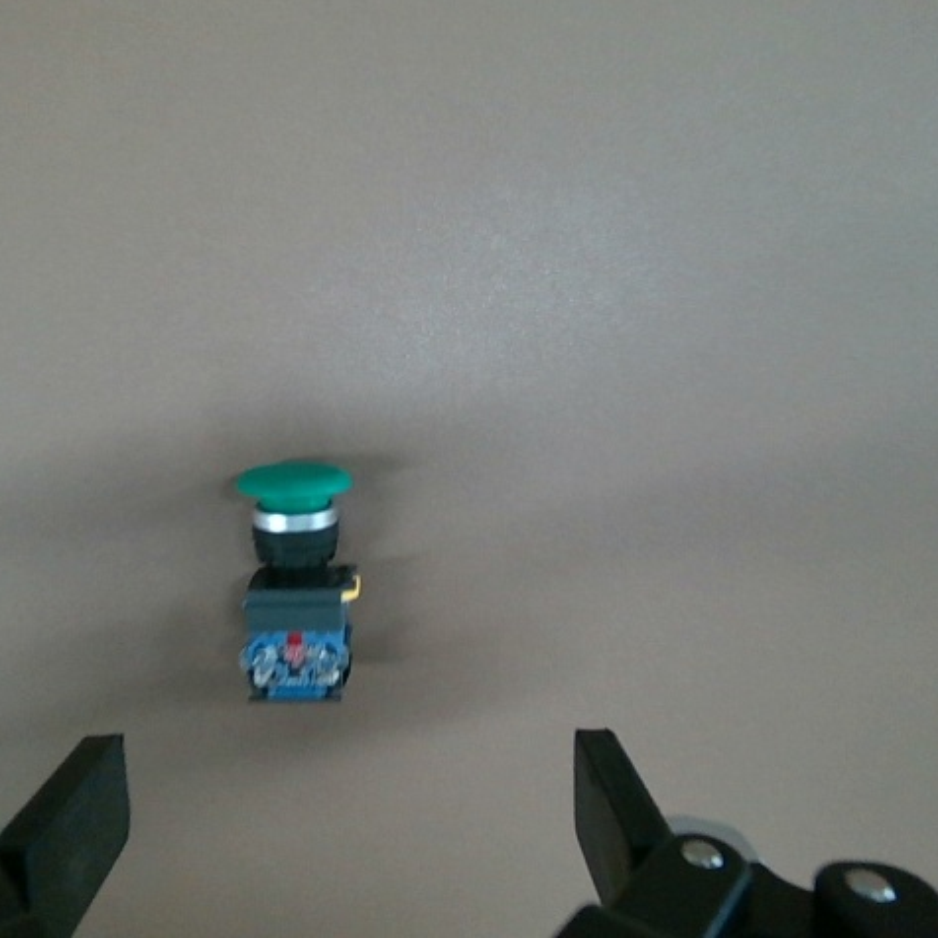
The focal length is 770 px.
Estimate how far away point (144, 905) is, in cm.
29.4
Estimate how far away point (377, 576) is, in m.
0.282
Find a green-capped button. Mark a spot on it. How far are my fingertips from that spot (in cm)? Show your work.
Where the fingertips would meet: pixel (350, 745), depth ~ 16.4 cm
Green-capped button: pixel (288, 485), depth ~ 25.2 cm
Ahead = object depth - fingertip depth = 25.2 - 16.4 = 8.8 cm
Right of the fingertips ~ -2.6 cm
Down from the fingertips ~ -5.4 cm
Distance = sqrt(ahead**2 + right**2 + down**2) = sqrt(8.8**2 + (-2.6)**2 + (-5.4)**2) = 10.6 cm
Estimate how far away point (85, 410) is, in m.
0.271
